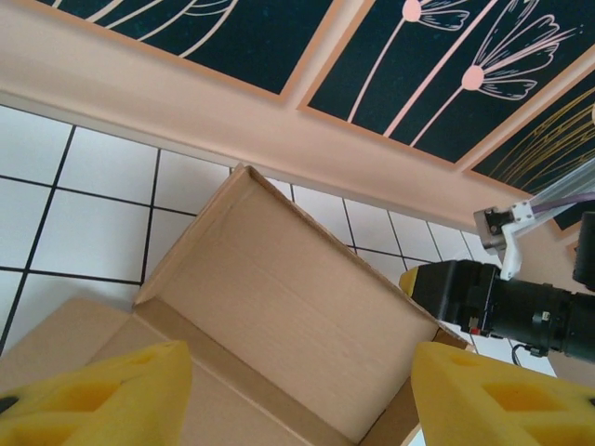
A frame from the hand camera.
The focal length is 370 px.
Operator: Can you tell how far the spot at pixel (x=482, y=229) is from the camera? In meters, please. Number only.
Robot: 0.366
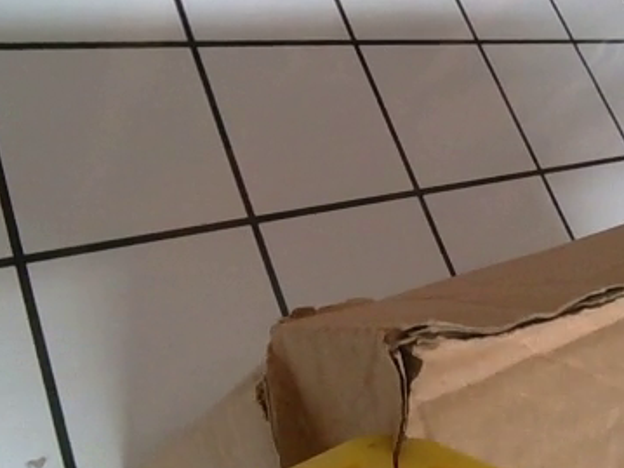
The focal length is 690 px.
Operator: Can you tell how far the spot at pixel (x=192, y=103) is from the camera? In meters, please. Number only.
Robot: 0.340
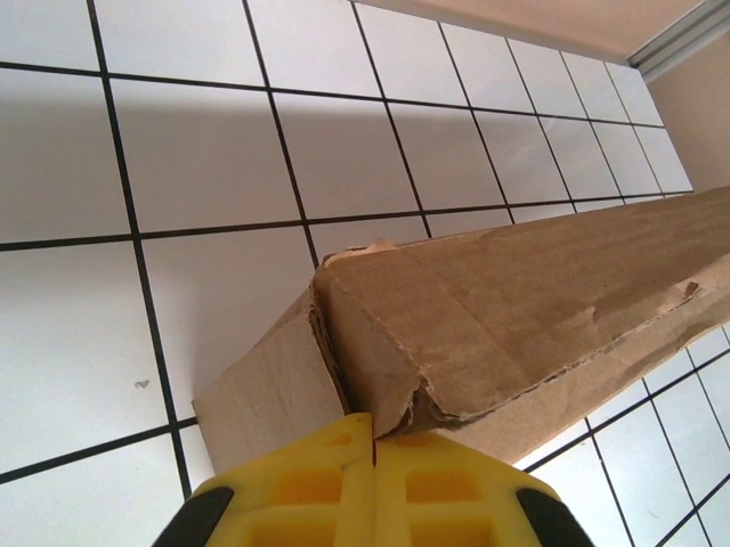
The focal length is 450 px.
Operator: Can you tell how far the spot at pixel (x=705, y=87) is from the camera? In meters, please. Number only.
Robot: 0.647
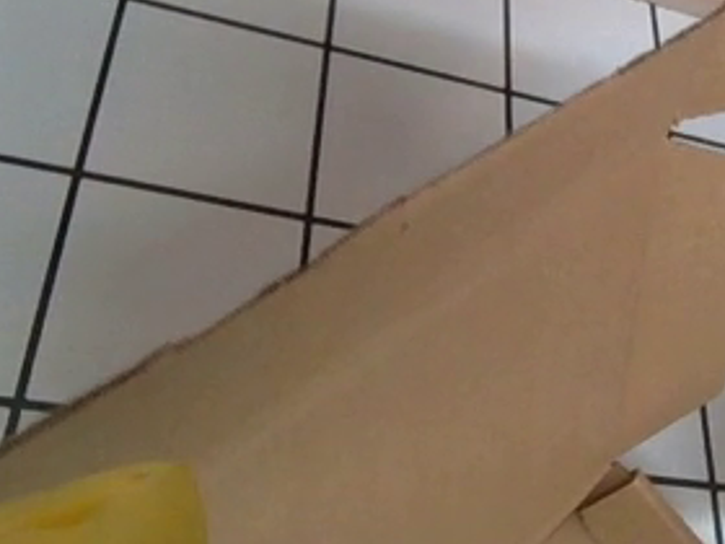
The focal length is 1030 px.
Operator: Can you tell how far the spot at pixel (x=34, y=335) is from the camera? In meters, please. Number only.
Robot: 0.416
